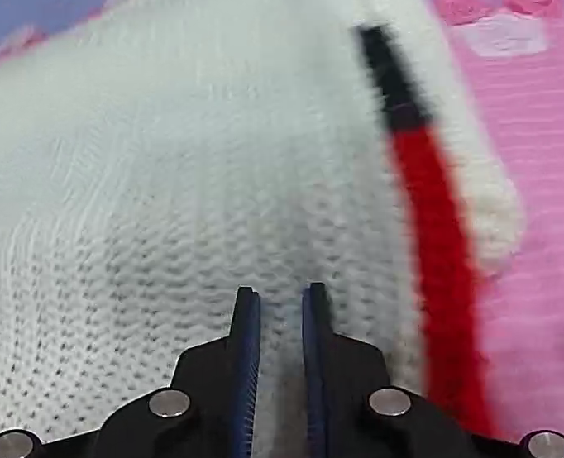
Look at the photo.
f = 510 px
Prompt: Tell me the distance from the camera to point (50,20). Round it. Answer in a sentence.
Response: By my estimate, point (50,20) is 13 inches from the camera.

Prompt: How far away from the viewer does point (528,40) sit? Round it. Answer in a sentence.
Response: The camera is separated from point (528,40) by 7 inches.

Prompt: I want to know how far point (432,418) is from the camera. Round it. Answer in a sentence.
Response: The camera is separated from point (432,418) by 3 inches.

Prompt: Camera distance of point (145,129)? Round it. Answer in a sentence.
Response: In this image, the depth of point (145,129) is roughly 7 inches.

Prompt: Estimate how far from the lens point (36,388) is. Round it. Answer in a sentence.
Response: Relative to the camera, point (36,388) sits at a depth of 5 inches.

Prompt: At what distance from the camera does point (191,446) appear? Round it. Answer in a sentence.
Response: Measured from the camera, point (191,446) is 3 inches away.

